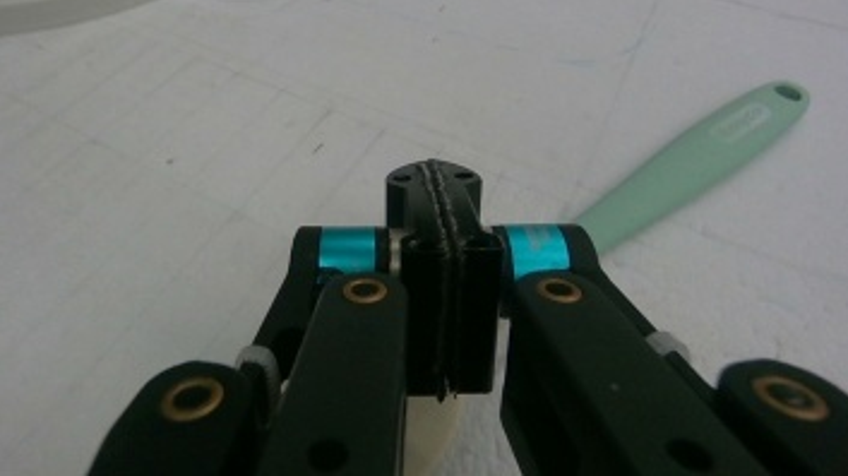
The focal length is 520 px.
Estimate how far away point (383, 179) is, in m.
0.155
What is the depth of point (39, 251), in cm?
14.0
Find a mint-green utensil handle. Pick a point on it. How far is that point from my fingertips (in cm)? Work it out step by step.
Where the fingertips would meet: at (416, 217), depth ~ 11.2 cm
Mint-green utensil handle: at (724, 143), depth ~ 15.6 cm
Forward = object depth - fingertip depth = 15.6 - 11.2 = 4.4 cm
Right of the fingertips ~ 9.6 cm
Down from the fingertips ~ -2.0 cm
Straight-line distance = sqrt(forward**2 + right**2 + down**2) = sqrt(4.4**2 + 9.6**2 + (-2.0)**2) = 10.7 cm
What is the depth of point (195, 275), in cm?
13.5
